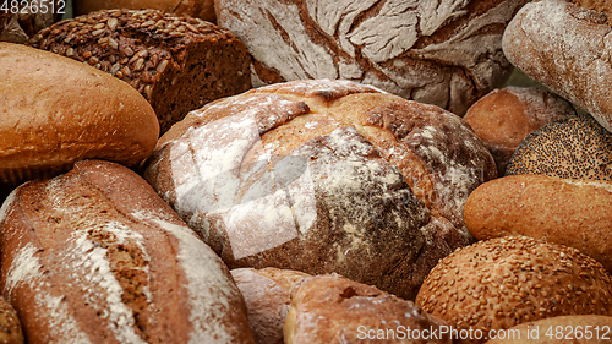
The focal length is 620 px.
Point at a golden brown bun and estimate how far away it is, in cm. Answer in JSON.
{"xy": [513, 118], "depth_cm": 53.0}
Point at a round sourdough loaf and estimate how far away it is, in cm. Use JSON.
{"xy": [323, 180], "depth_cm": 40.4}
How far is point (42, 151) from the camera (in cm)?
38.7
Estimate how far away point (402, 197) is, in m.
0.412
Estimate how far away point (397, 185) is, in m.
0.414
